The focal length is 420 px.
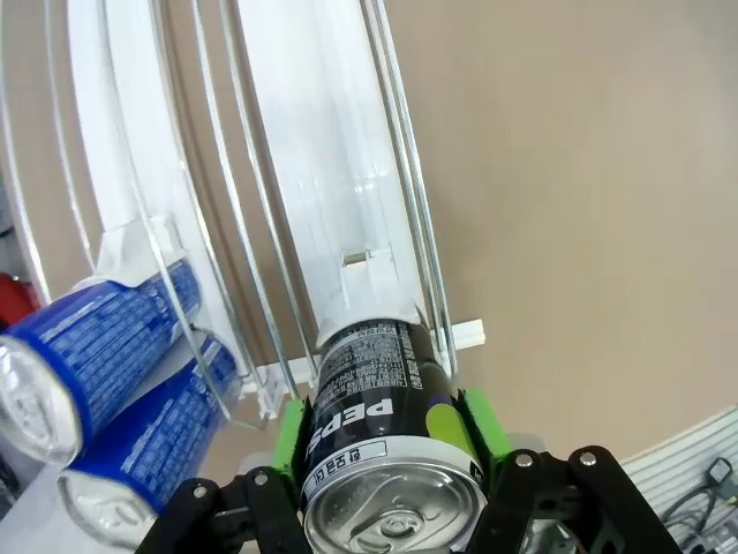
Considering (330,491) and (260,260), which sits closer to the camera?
(330,491)

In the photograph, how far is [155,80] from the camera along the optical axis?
19.3 cm

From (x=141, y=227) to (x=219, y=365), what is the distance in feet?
0.30

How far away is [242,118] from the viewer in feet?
0.68

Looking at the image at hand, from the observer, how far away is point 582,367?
0.27 m

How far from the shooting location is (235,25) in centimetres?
18.9

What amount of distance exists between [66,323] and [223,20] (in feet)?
0.59

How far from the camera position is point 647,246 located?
245 millimetres

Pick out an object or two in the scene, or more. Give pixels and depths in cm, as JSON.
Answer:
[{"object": "dispenser", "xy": [311, 197], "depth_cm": 22.0}]

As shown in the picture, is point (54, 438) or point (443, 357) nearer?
point (54, 438)

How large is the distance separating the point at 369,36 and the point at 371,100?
0.04 meters

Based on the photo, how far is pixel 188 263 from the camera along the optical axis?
0.740ft

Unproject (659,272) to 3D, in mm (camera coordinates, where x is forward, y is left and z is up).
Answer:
(252, -202, 18)

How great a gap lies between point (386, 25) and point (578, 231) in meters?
0.17

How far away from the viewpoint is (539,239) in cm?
24.0

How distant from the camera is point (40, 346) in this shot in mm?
106

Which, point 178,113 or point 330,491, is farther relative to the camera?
point 178,113

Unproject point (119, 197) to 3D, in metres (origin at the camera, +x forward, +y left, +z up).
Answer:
(0.213, 0.155, 0.061)
